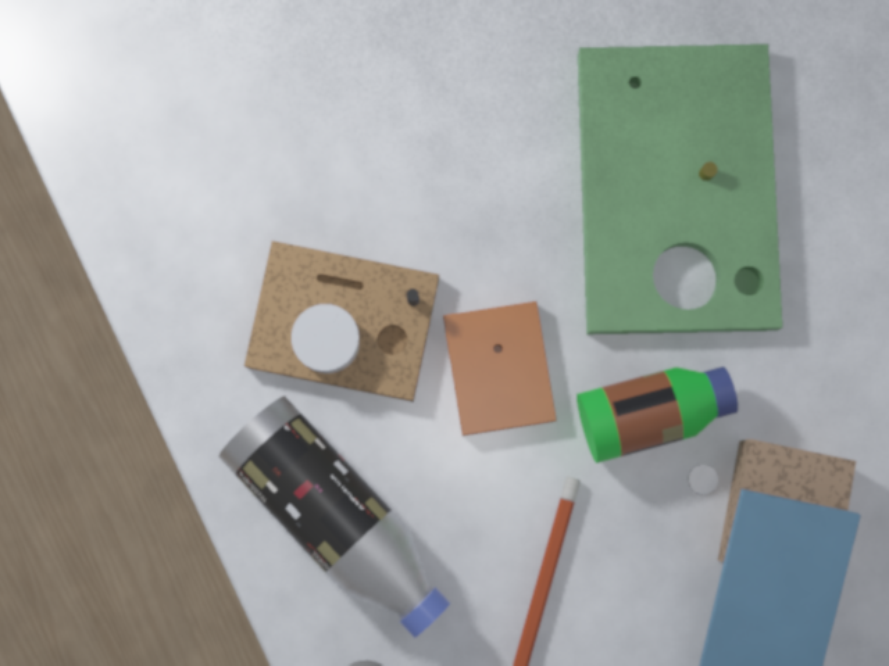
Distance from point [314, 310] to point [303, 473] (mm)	102 mm
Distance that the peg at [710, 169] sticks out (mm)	12 mm
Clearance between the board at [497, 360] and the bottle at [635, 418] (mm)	14 mm
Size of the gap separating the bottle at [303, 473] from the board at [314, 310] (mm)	15 mm
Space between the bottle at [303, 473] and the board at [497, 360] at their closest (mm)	64 mm
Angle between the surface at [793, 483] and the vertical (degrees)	90°
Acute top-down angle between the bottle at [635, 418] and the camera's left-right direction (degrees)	15°
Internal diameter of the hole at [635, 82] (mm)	8 mm
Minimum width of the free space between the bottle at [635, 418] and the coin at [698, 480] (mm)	23 mm
